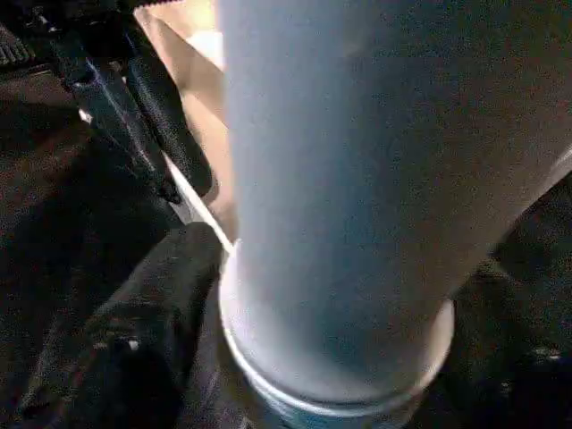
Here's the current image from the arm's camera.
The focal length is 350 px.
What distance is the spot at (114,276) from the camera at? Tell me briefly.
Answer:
Approximately 15.1 centimetres.
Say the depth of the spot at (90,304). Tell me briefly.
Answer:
Its depth is about 14.1 centimetres.
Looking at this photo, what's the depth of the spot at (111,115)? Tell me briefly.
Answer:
Depth: 16.3 centimetres.
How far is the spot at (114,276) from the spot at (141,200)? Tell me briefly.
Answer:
They're about 4.7 centimetres apart.
